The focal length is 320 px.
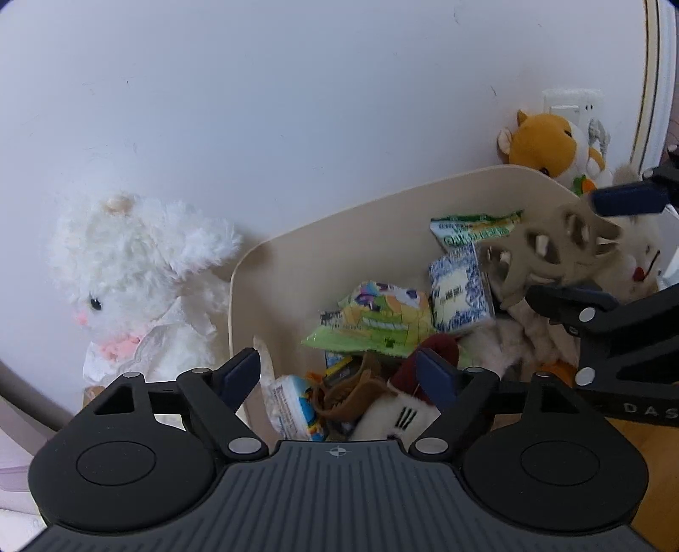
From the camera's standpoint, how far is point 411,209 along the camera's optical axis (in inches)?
10.71

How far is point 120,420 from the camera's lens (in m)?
0.059

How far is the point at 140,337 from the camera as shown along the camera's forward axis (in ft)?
0.568

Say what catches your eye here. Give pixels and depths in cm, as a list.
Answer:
- cream bin [271,263]: 25.8 cm
- white plush lamb [136,280]: 16.8 cm
- blue-white pack [460,293]: 21.7 cm

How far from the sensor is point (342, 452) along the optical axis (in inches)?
2.34

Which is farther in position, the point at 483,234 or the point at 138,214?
the point at 483,234

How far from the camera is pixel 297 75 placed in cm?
20.2

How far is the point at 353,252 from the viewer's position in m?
0.282

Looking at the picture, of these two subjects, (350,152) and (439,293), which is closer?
(439,293)

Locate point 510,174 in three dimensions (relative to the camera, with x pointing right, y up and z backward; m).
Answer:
(0.168, 0.101, -0.264)

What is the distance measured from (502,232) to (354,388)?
0.665ft

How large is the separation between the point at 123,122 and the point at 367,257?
23.9cm

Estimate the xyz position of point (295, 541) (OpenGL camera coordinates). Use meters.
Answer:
(-0.007, -0.041, -0.036)

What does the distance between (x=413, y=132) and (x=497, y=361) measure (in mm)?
210

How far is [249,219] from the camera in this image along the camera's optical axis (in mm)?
272

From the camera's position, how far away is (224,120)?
207mm

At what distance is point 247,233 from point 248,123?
0.101 metres

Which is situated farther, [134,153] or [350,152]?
[350,152]
